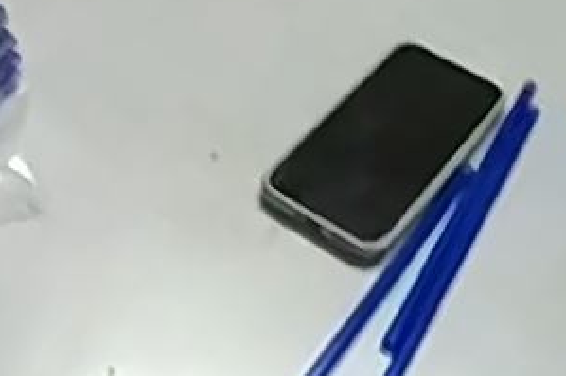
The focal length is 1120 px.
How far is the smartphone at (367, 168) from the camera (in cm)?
62.9
